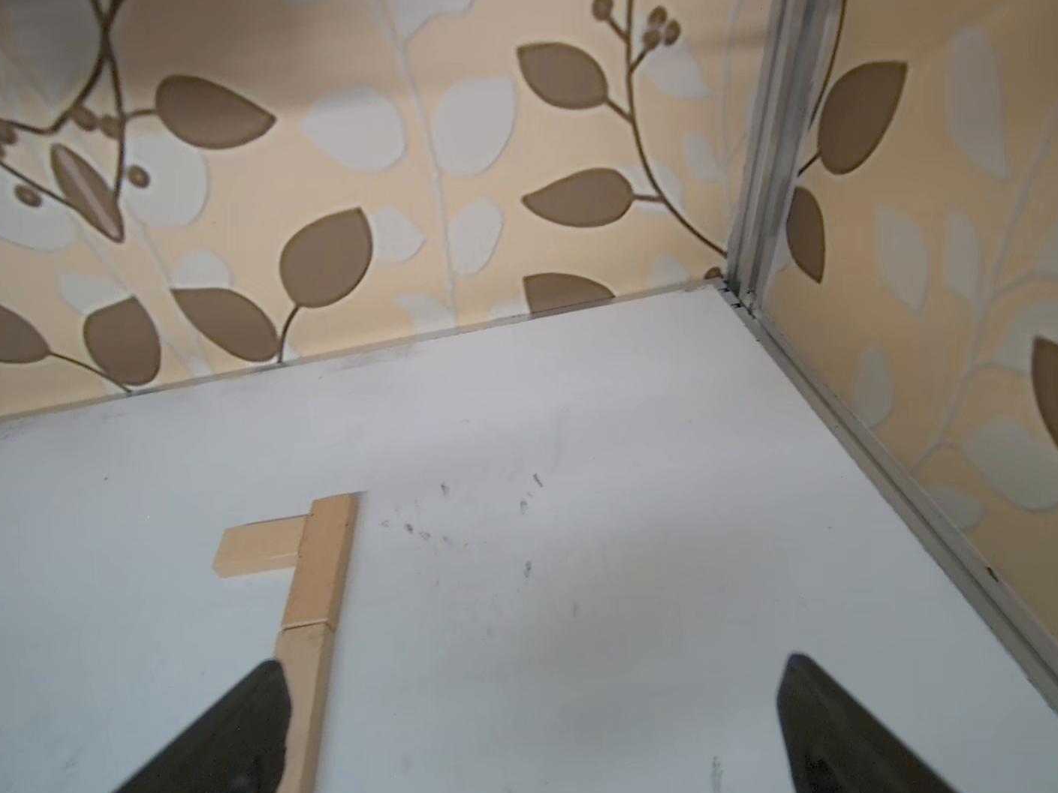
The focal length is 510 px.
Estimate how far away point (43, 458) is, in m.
0.46
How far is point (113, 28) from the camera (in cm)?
36.0
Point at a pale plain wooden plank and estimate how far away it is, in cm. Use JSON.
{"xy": [263, 545], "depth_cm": 35.5}
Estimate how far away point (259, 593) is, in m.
0.34
